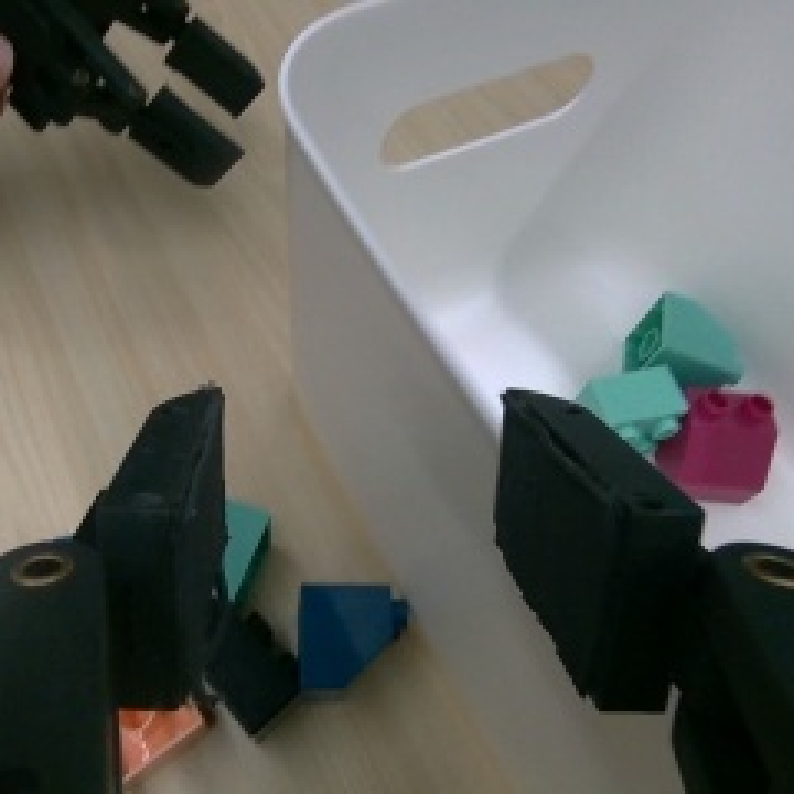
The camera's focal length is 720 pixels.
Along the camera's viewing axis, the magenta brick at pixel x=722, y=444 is 0.25 metres out.
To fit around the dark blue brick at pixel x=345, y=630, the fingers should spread 0.03 metres.
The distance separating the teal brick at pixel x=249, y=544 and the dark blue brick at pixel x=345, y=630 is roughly 0.04 metres.
